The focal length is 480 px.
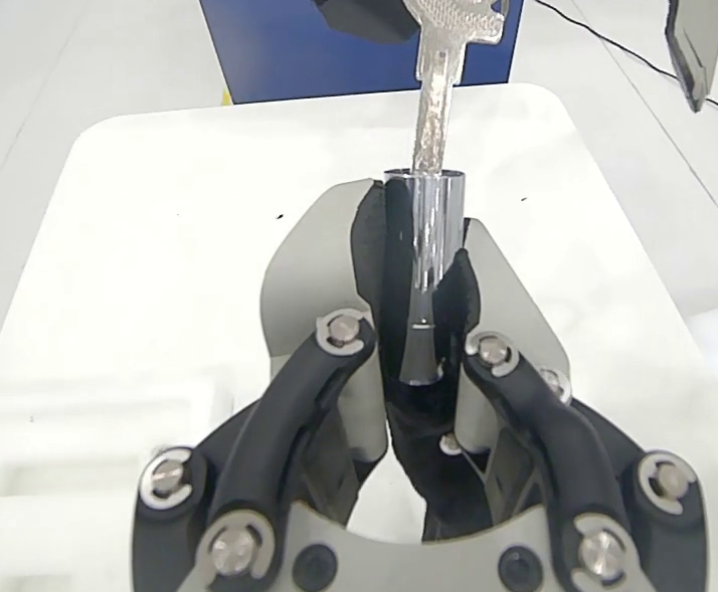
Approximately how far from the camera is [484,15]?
10.7 centimetres

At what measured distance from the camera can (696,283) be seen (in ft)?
3.623

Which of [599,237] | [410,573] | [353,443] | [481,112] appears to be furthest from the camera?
[481,112]

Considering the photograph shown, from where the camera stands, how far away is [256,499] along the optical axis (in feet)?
0.232

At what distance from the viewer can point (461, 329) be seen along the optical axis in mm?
102

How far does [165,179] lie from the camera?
542 millimetres

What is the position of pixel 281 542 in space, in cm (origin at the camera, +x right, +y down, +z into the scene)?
(-1.0, 3.1, 6.7)

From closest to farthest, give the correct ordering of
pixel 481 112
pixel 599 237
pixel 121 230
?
pixel 599 237 < pixel 121 230 < pixel 481 112

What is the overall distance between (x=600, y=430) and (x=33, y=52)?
7.413ft

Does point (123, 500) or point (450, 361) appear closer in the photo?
point (450, 361)

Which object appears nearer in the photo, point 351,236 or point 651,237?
point 351,236

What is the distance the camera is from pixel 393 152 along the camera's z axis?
54.3cm

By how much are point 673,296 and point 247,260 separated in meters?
1.073

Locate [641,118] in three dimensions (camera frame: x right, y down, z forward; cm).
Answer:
(93.1, -58.2, 142.5)

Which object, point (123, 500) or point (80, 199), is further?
point (80, 199)

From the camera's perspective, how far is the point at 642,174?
129.8 centimetres

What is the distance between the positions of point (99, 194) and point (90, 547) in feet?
1.155

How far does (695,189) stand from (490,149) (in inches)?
43.52

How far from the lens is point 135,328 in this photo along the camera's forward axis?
449 mm

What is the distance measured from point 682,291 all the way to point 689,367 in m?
0.885

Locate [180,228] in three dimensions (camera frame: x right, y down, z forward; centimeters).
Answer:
(-17.9, -6.9, 50.5)

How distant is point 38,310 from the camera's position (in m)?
0.466

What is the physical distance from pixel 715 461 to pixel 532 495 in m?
0.376
